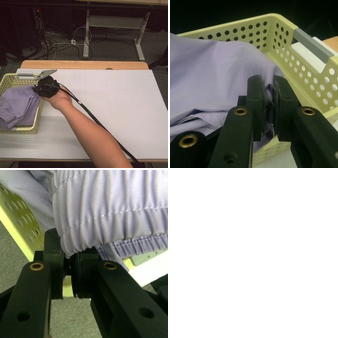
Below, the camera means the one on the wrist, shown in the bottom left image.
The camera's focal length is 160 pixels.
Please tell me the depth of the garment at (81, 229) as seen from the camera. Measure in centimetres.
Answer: It's 8.1 centimetres away.
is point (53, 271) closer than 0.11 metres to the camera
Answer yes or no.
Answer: Yes.
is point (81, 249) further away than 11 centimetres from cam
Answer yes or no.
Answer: No.
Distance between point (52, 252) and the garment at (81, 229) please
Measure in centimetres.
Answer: Roughly 1.9 centimetres.
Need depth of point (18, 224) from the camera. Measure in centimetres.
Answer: It's about 12.1 centimetres away.
